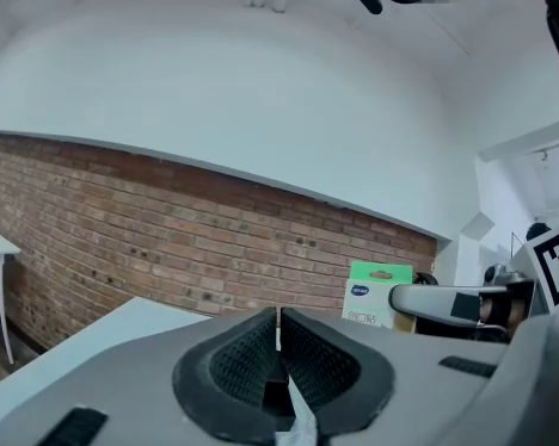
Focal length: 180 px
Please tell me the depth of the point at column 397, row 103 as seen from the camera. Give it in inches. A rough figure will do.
About 39 inches
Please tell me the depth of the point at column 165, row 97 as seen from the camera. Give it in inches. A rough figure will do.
About 26 inches
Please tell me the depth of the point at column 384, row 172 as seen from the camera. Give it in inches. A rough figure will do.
About 35 inches
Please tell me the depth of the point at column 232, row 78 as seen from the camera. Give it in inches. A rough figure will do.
About 29 inches
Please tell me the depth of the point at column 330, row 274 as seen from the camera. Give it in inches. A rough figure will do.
About 36 inches
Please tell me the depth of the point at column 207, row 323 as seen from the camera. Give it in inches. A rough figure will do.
About 3 inches
